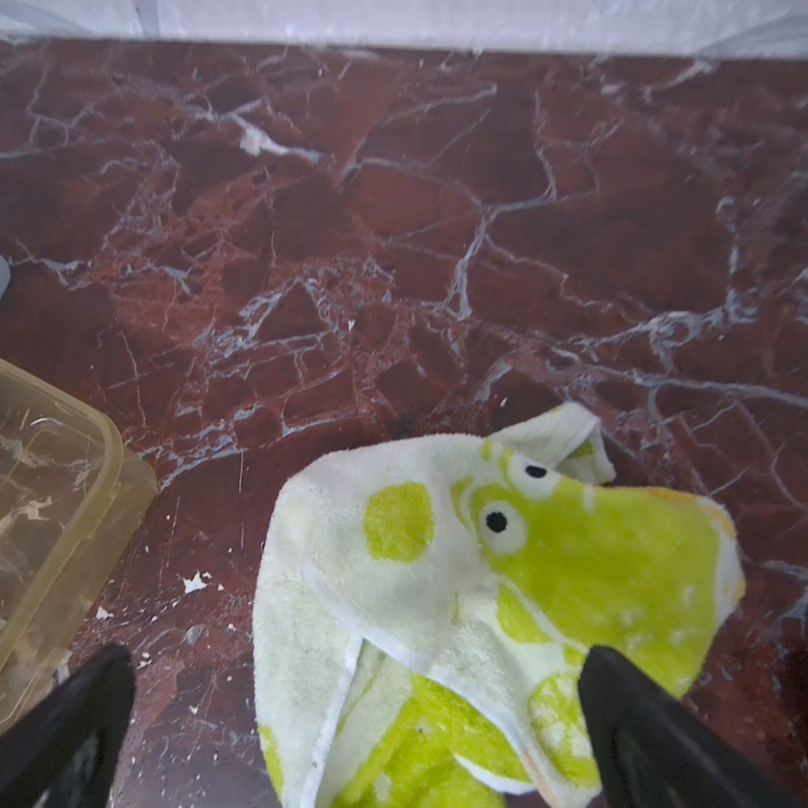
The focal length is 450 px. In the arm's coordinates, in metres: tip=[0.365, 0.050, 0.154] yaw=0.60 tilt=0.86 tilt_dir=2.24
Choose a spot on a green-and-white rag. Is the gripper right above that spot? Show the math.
Green-and-white rag: pixel (455, 562)
Going straight down, the gripper lands at: (370, 639)
Error right in the picture ~ 0.034 m
Error up in the picture ~ 0.027 m
Picture right, in the arm's axes = (cos(yaw), sin(yaw)) = (cos(0.60), sin(0.60)) = (0.825, 0.565)
Picture up, in the arm's axes = (-sin(yaw), cos(yaw)) = (-0.565, 0.825)
Move = error right * picture right + error up * picture up = 0.034 * (0.825, 0.565) + 0.027 * (-0.565, 0.825) = (0.013, 0.041) m
New position = tip + move = (0.365, 0.050) + (0.013, 0.041) = (0.378, 0.091) m
Length of the move = sqrt(0.013**2 + 0.041**2) = 0.043 m
Lined up (within 0.02 m)? 0.043 >= 0.02, so no
